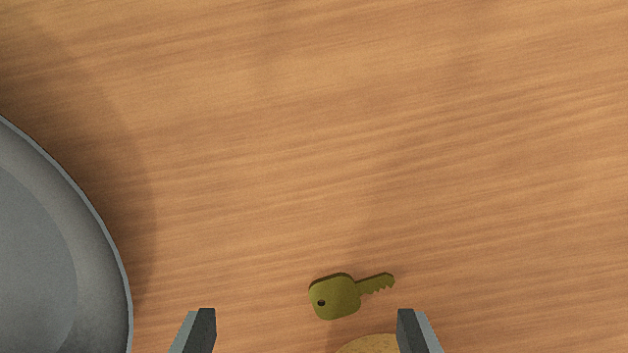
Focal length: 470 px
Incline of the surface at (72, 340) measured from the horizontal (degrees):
24°
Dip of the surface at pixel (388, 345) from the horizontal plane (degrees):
77°
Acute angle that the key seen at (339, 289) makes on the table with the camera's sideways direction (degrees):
19°
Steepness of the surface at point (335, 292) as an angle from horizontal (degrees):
0°
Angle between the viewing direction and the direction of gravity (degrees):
22°
